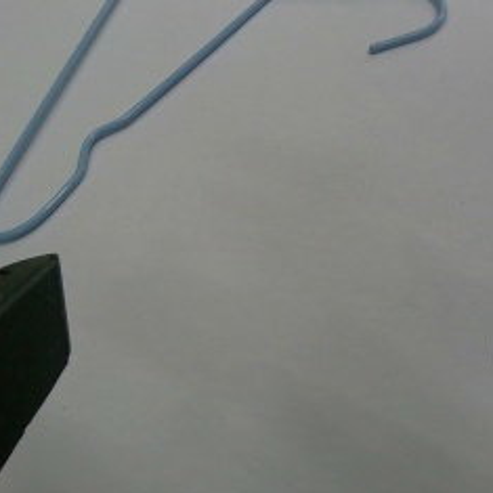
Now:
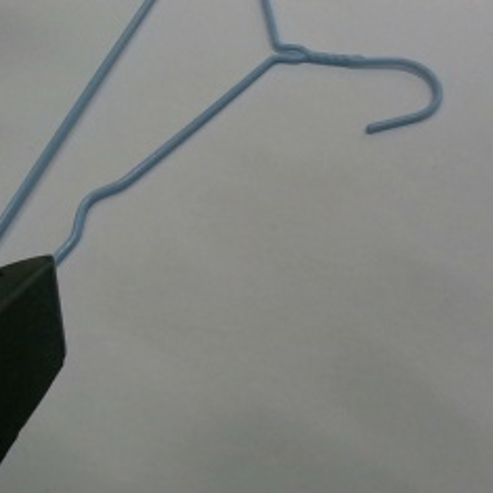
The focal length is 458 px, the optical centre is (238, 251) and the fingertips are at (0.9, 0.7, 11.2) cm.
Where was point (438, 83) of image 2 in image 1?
[441, 2]
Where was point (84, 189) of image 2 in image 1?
[88, 128]
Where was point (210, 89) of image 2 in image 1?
[210, 26]
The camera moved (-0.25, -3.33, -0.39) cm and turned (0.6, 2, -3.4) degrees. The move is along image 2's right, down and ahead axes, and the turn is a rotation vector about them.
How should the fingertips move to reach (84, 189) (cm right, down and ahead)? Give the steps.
Same point in image 1: (88, 128)
Lens distortion: small
Corrected for the turn = (88, 128) rotated by (-0.6, -2, 3.4) degrees = (78, 122)
Shift in y = 122 - 189 = -67 px
Pixels from centre = 122 - 251 = -129 px
Depth = (focal length * move down - pixels from centre * move ahead) / shift = (458 * (-3.33) - (-129) * (-0.39)) / (-67) = (-1525.14 - 50.31) / (-67) = -1575.45 / (-67) = 23.5 cm
Right of the camera = (x - centre x) * depth / focal length = (84 - 238) * 23.5 / 458 = -7.9 cm
Down from the camera = (y - centre y) * depth / focal length = (189 - 251) * 23.5 / 458 = -3.2 cm
Offset = (right, down, depth) - fingertips = (-7.9, -3.2, 23.5) - (0.9, 0.7, 11.2) = (-8.8, -3.9, 12.3) cm
Between the fingers? no
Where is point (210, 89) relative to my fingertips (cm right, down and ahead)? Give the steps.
Same point in image 1: (210, 26)
Lens distortion: small
Corrected for the turn = (210, 26) rotated by (-0.6, -2, 3.4) degrees = (207, 30)
Shift in y = 30 - 89 = -59 px
Pixels from centre = 30 - 251 = -221 px
Depth = (focal length * move down - pixels from centre * move ahead) / shift = (458 * (-3.33) - (-221) * (-0.39)) / (-59) = (-1525.14 - 86.19) / (-59) = -1611.33 / (-59) = 27.3 cm
Right of the camera = (x - centre x) * depth / focal length = (210 - 238) * 27.3 / 458 = -1.7 cm
Down from the camera = (y - centre y) * depth / focal length = (89 - 251) * 27.3 / 458 = -9.7 cm
Offset = (right, down, depth) - fingertips = (-1.7, -9.7, 27.3) - (0.9, 0.7, 11.2) = (-2.6, -10.4, 16.1) cm
Between the fingers? no
